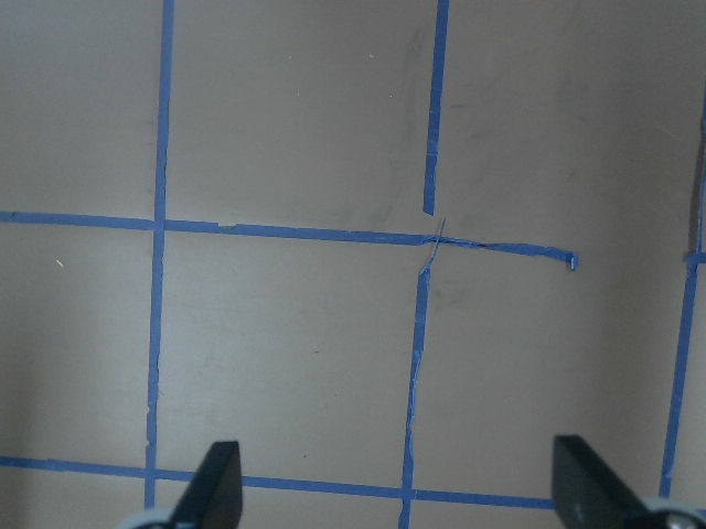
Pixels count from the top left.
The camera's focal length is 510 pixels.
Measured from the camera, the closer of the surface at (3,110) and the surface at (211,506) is the surface at (211,506).
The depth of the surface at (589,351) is 18 in.
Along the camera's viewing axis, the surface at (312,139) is 18 in out.
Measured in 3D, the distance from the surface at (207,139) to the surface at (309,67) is 4 in.
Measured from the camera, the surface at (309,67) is 18 in away.
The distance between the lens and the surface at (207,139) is 18 in.
